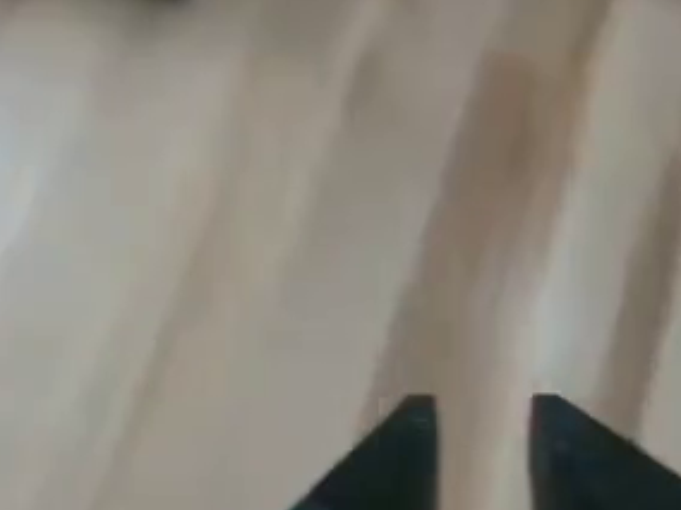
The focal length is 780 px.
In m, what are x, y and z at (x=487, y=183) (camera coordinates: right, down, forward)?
(0.052, -0.025, 0.273)

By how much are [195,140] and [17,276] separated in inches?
2.99

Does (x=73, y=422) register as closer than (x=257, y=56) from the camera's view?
Yes

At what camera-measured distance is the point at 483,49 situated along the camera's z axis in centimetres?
29.5

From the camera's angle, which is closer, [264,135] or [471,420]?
[471,420]

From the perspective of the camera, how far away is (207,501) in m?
0.238

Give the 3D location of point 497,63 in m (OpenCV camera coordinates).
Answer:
(0.060, -0.072, 0.292)

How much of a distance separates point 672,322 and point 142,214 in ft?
0.603

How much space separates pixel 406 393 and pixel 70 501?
0.107 meters

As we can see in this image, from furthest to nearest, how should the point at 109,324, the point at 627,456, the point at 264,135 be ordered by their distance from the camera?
the point at 264,135
the point at 109,324
the point at 627,456

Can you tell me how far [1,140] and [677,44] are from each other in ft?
0.830

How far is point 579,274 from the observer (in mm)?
257

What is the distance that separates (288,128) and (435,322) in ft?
0.296

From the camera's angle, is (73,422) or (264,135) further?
(264,135)

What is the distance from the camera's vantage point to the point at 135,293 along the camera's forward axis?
0.875ft

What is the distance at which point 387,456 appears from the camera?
0.082 m

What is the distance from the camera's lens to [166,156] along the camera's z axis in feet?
0.940

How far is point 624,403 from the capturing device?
23.9cm

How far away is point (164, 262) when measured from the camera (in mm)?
270

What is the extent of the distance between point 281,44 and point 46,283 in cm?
12.1

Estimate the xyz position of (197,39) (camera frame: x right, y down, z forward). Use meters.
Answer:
(-0.053, -0.081, 0.306)

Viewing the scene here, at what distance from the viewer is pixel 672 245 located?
0.258 meters

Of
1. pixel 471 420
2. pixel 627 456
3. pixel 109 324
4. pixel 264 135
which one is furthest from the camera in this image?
pixel 264 135
